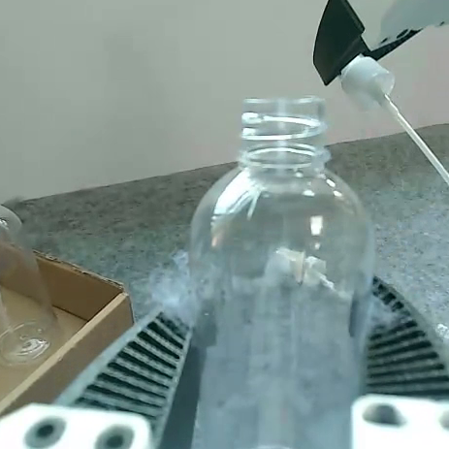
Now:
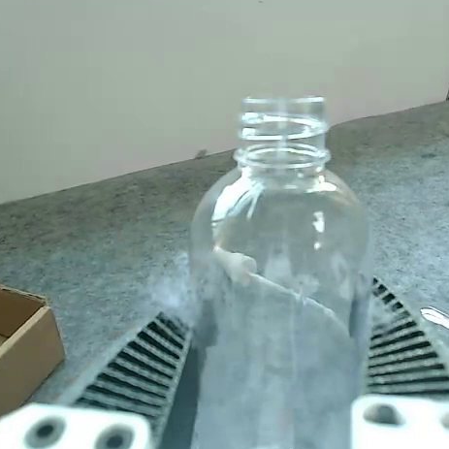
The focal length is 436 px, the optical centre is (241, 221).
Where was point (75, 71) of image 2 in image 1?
[156, 66]
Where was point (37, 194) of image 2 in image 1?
[111, 183]
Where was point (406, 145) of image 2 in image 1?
out of view
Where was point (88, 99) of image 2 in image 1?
[166, 94]
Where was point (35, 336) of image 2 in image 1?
[113, 320]
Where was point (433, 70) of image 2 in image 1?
out of view
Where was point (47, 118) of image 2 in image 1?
[126, 111]
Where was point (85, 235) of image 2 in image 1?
[156, 226]
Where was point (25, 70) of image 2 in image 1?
[110, 64]
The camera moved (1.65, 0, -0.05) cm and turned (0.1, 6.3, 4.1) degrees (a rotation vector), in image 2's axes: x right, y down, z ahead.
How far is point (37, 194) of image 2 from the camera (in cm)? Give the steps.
In image 1: (111, 183)
Lens distortion: small
Corrected for the turn = (111, 183) rotated by (-0.1, -6.3, -4.1) degrees = (54, 194)
Shift in x = 54 - 37 = 17 px
Pixels from centre = 54 - 241 = -187 px
Depth = (focal length * move right - pixels from centre * move ahead) / shift = (436 * 1.65 - (-187) * (-0.05)) / 17 = (719.4 - 9.35) / 17 = 710.05 / 17 = 41.8 cm
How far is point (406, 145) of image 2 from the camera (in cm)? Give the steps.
In image 1: out of view, so can't triangulate
Depth by eye: about 50.3 cm
